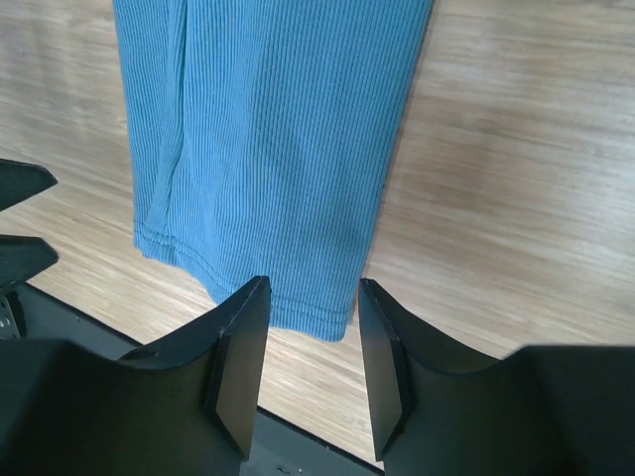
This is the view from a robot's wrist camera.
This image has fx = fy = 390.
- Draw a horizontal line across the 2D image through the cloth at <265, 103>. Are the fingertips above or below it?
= below
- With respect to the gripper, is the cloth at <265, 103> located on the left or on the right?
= left
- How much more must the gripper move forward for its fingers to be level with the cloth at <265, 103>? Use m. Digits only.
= 0.05
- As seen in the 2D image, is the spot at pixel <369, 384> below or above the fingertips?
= below
